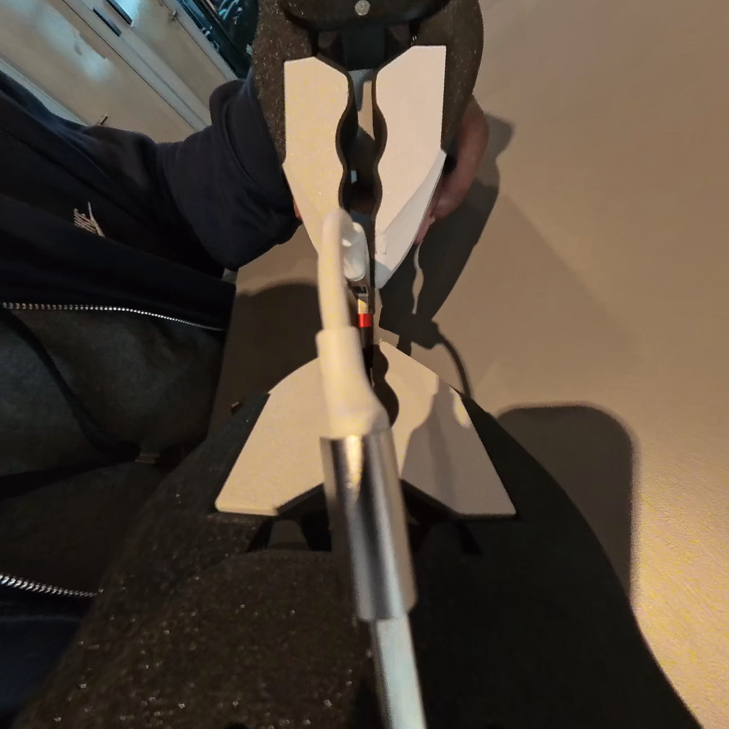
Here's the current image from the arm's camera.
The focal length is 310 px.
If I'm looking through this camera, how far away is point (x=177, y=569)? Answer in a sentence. In this image, the depth of point (x=177, y=569) is roughly 5.4 cm.
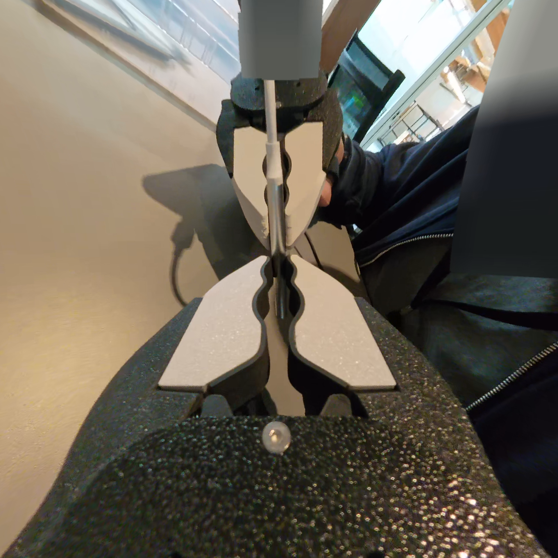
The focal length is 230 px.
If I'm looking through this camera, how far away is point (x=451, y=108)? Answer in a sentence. In this image, the depth of point (x=451, y=108) is roughly 390.8 cm.
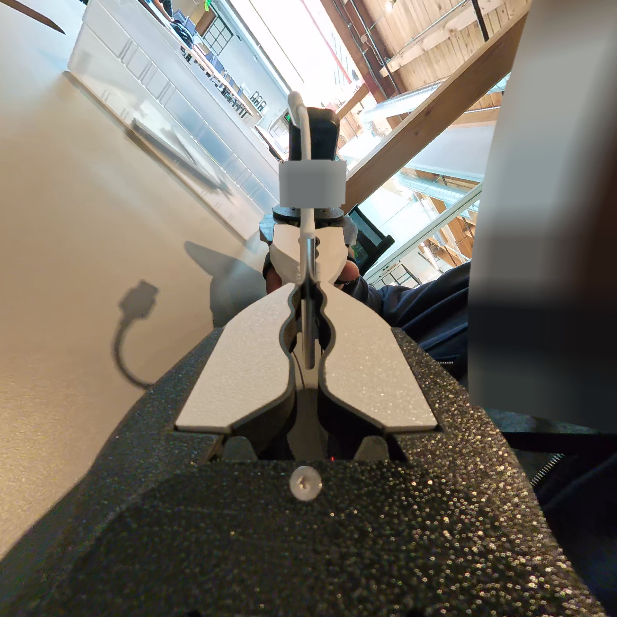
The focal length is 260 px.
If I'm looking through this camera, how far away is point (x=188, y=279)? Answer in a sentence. In this image, the depth of point (x=188, y=279) is roughly 22.6 cm.
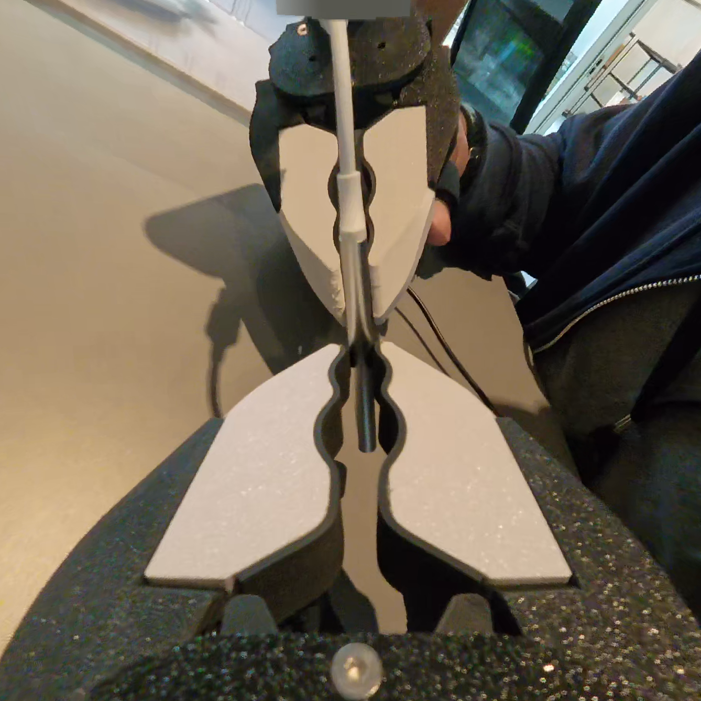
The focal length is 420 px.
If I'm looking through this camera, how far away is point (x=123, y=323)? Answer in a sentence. In this image, the depth of point (x=123, y=323) is roughly 17.8 cm.
